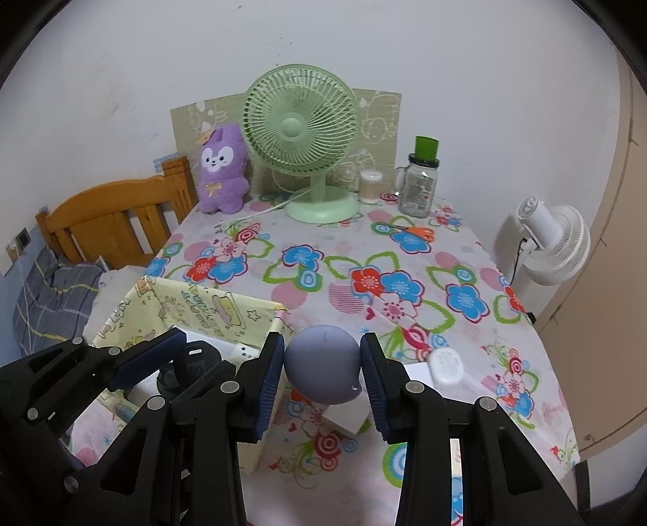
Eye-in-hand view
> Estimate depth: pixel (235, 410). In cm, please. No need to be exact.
7 cm
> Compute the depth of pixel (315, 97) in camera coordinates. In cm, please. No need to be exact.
32 cm
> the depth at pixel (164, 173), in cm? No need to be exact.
54 cm
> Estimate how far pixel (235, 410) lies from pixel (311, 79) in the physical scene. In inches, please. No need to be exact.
17 in
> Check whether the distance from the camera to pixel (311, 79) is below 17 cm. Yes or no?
no
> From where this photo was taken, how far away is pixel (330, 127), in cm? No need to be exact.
35 cm
